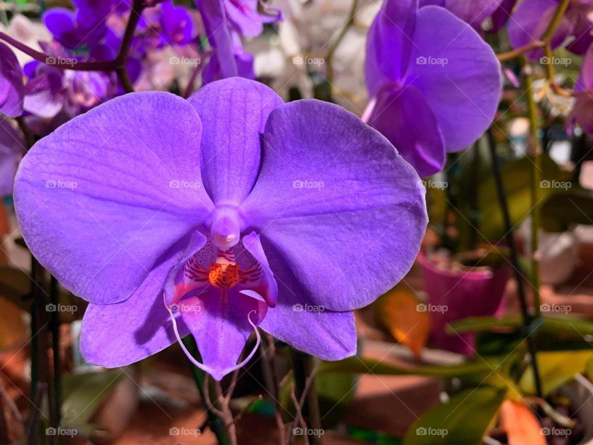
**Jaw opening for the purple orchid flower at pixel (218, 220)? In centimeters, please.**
10.5cm

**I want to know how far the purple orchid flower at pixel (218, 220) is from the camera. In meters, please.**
0.173m

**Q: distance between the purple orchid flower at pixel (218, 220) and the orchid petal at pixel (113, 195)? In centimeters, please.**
2.7cm

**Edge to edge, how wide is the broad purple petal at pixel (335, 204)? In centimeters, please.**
5.4cm

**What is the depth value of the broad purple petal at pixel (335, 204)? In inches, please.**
6.7in

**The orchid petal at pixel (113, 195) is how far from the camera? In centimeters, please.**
16.7cm

